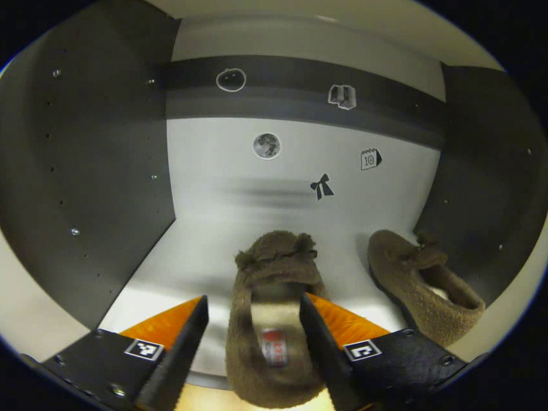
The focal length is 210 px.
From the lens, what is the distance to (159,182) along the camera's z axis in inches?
10.65

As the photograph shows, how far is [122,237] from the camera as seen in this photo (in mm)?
180

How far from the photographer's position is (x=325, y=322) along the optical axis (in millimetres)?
94

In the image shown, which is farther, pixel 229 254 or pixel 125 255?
pixel 229 254

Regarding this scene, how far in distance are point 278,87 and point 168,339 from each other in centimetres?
33.4

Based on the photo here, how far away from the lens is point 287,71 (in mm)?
242

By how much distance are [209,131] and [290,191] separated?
6.73 inches

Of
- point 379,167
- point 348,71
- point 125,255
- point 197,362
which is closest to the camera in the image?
point 197,362

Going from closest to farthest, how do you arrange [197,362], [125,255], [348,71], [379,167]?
1. [197,362]
2. [125,255]
3. [348,71]
4. [379,167]

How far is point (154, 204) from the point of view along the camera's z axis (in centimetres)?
25.6

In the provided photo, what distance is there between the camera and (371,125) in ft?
0.945

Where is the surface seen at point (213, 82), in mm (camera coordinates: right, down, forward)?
(-85, -209, 243)

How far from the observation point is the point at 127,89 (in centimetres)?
14.3

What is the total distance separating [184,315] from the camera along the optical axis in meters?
0.097

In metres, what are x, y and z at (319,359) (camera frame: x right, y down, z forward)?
(0.025, 0.089, 0.075)

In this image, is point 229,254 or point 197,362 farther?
point 229,254

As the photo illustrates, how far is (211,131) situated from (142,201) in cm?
15.4

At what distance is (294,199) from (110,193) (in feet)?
0.903

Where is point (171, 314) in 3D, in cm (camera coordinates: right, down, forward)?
(-6.0, 7.4, 9.4)

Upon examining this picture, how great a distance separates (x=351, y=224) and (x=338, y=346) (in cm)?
33.6

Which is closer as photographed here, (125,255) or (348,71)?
(125,255)

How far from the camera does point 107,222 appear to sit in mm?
153

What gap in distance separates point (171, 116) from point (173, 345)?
324 mm
